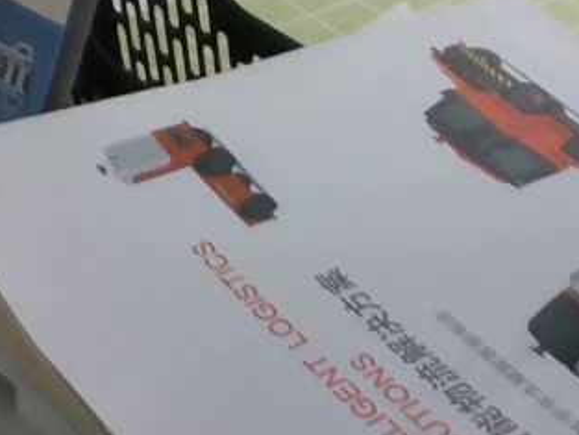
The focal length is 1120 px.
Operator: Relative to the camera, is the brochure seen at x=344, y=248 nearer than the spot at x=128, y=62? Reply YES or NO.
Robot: YES
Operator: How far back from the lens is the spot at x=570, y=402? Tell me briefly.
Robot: That's 28.8 cm.
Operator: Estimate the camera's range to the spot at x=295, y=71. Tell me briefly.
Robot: The depth is 40.1 cm.
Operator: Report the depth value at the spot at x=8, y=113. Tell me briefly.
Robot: It's 37.2 cm away.
